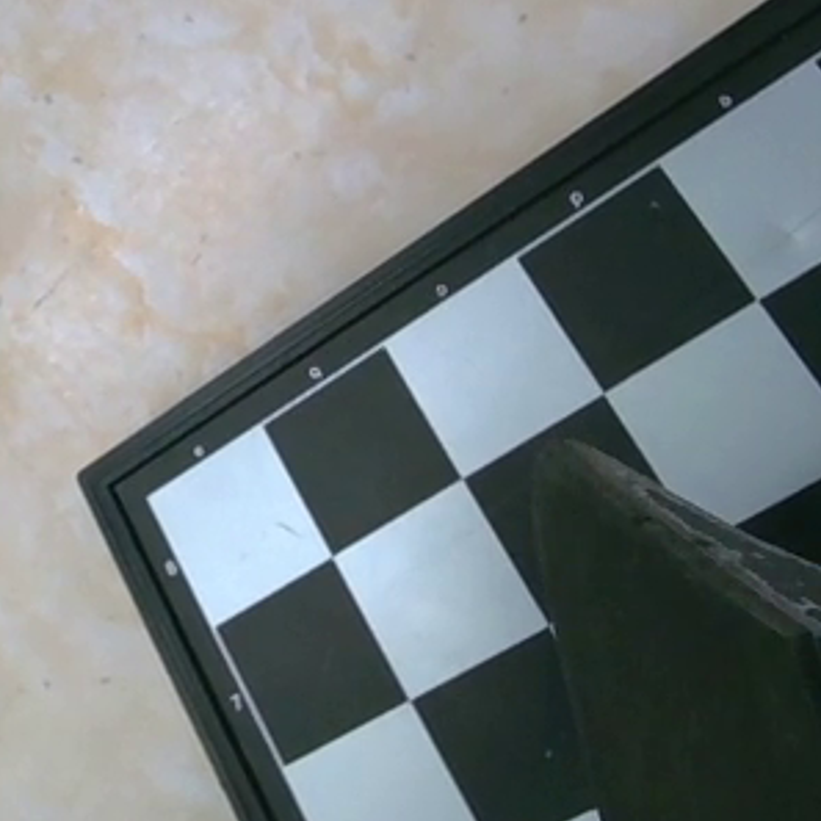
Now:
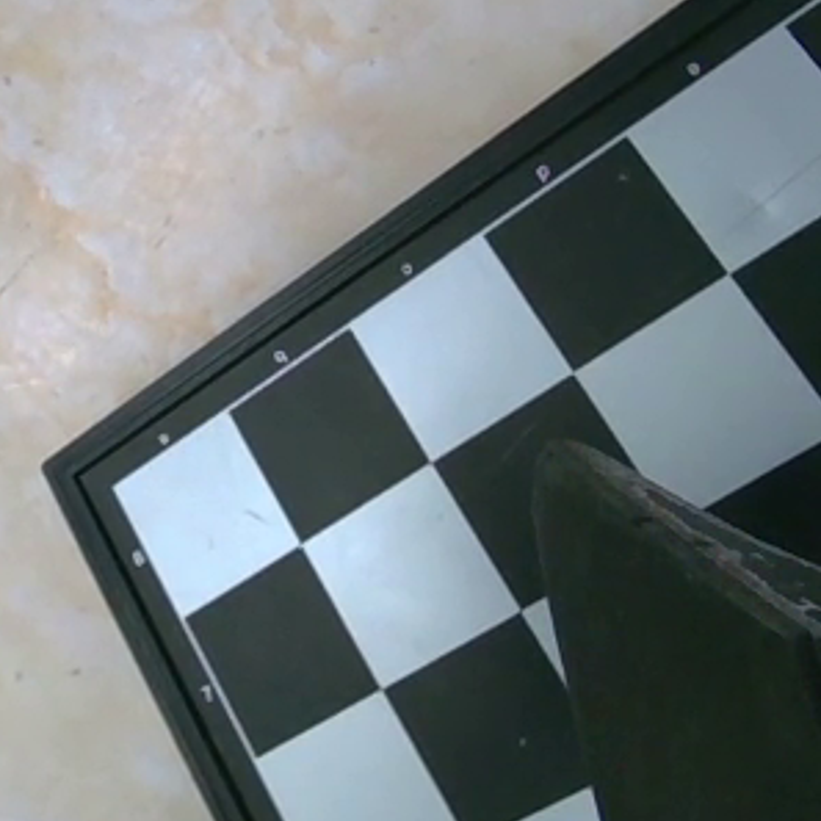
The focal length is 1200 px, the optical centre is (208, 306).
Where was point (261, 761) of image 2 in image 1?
[288, 769]
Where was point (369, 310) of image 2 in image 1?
[403, 329]
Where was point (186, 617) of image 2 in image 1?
[217, 627]
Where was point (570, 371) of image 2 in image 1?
[601, 392]
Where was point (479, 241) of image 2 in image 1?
[512, 264]
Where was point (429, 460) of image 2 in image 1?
[461, 476]
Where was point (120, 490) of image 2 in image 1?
[154, 501]
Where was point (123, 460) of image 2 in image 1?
[157, 471]
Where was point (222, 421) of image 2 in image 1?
[256, 435]
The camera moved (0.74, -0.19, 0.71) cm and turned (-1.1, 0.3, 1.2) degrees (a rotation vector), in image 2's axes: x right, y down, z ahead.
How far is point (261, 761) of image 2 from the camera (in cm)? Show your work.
In image 1: (288, 769)
Lens distortion: small
Without the rotation = (288, 769) rotated by (1.1, -0.3, -1.2) degrees = (291, 741)
Parallax in x = 291 - 261 = 30 px
Pixels from centre = 291 - 208 = 83 px
Depth = (focal length * move right - pixels from centre * move ahead) / parallax = (1200 * 0.74 - 83 * 0.71) / 30 = (888 - 58.93) / 30 = 829.07 / 30 = 27.6 cm
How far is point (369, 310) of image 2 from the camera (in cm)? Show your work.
In image 1: (403, 329)
Lens distortion: small
Without the rotation = (403, 329) rotated by (1.1, -0.3, -1.2) degrees = (397, 302)
Parallax in x = 397 - 369 = 28 px
Pixels from centre = 397 - 208 = 189 px
Depth = (focal length * move right - pixels from centre * move ahead) / parallax = (1200 * 0.74 - 189 * 0.71) / 28 = (888 - 134.19) / 28 = 753.81 / 28 = 26.9 cm
